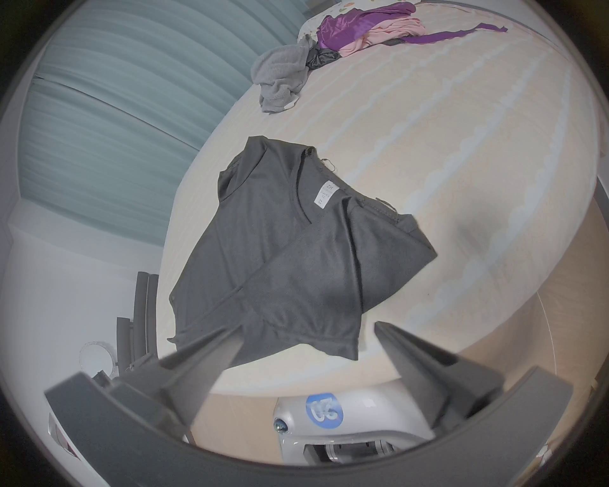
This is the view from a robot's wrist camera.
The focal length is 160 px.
Prompt: Pixel <363, 120> is how far from the camera?
Response: 18.4 centimetres.

Prompt: Pixel <431, 158> is how far from the camera?
Response: 12.4 centimetres.

Prompt: Pixel <316, 278> is how far from the camera?
Response: 16.1 centimetres.

Prompt: Pixel <246, 282> is how far from the camera?
Response: 22.4 centimetres.

Prompt: Pixel <418, 328> is how far from the camera?
Response: 10.4 centimetres.

Prompt: Pixel <300, 210> is how far from the camera?
Response: 20.2 centimetres.

Prompt: Looking at this photo, what's the depth of pixel <252, 146>?
Response: 30.8 centimetres.

